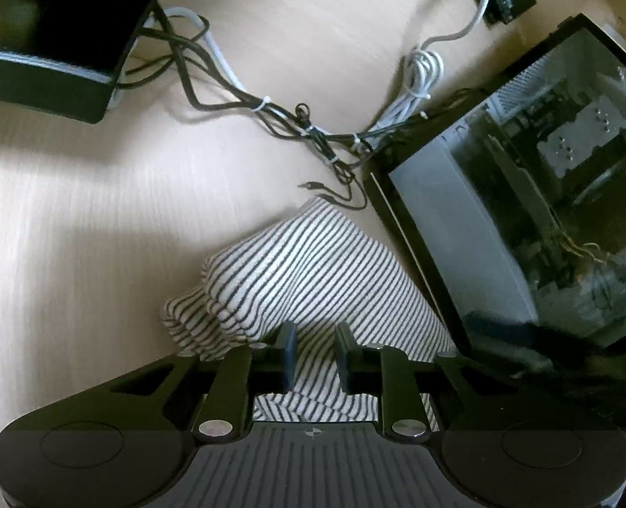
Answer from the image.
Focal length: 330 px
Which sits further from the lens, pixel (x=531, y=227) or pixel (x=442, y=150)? pixel (x=442, y=150)
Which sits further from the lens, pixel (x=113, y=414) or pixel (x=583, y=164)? pixel (x=583, y=164)
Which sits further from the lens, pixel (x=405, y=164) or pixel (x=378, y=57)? pixel (x=405, y=164)
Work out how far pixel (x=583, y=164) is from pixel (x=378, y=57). about 273 millimeters
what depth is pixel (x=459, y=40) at about 336 millimeters
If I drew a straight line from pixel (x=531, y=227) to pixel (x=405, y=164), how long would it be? about 180 millimeters
